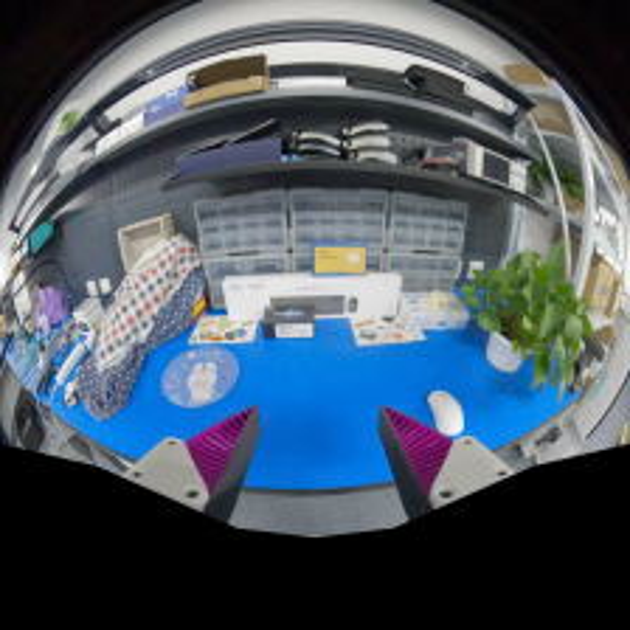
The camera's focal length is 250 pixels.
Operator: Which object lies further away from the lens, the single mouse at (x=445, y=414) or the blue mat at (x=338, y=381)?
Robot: the blue mat
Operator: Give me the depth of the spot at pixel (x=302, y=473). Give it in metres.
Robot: about 0.355m
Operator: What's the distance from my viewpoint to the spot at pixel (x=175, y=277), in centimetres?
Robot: about 71.9cm
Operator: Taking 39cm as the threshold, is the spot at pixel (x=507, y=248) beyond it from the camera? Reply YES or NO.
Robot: YES
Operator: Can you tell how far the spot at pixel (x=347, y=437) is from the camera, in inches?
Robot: about 16.4in
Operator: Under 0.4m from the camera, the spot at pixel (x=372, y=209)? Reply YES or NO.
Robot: NO
